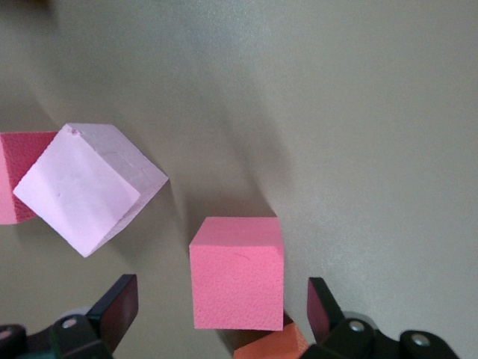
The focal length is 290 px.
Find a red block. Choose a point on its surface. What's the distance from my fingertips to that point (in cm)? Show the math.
Where the fingertips would meet: at (223, 292), depth ≈ 16.4 cm
Red block: at (237, 273), depth ≈ 18.1 cm
Forward = object depth − fingertip depth = 18.1 − 16.4 = 1.7 cm
Right of the fingertips ≈ 0.8 cm
Down from the fingertips ≈ -0.5 cm
Straight-line distance = √(forward² + right² + down²) = √(1.7² + 0.8² + (-0.5)²) = 1.9 cm
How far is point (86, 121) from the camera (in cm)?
23.3
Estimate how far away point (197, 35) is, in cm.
21.7
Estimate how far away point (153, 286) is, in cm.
25.5
